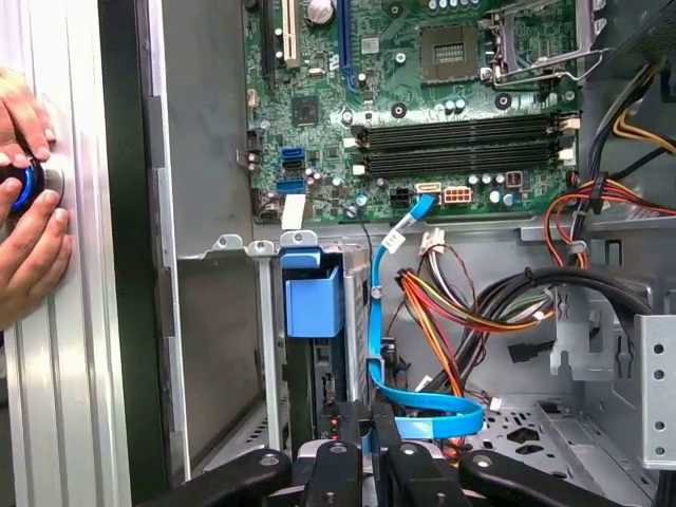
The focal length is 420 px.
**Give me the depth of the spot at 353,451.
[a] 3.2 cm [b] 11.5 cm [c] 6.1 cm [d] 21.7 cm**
b

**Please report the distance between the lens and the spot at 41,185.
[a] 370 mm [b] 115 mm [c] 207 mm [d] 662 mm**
a

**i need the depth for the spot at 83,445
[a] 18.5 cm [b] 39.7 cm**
b

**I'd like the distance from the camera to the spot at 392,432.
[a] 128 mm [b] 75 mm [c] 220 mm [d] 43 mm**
a

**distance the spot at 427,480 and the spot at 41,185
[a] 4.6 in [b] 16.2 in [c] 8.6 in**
b

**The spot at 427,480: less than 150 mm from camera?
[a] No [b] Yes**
b

